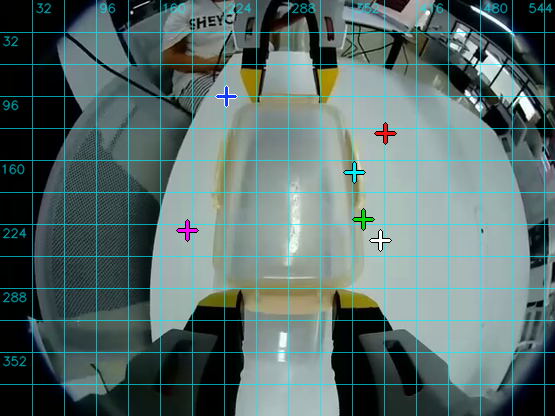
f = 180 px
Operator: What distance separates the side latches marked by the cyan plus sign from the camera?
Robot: 0.134 meters
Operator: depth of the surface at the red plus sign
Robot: 0.273 meters
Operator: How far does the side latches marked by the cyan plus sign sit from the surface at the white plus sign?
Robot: 0.125 meters
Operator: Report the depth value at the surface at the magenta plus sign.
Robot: 0.217 meters
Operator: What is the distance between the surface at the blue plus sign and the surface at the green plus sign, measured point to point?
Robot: 0.330 meters
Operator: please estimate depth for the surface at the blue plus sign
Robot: 0.300 meters
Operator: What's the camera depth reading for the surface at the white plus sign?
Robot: 0.213 meters
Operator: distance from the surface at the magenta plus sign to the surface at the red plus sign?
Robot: 0.354 meters
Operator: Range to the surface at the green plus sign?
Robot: 0.221 meters
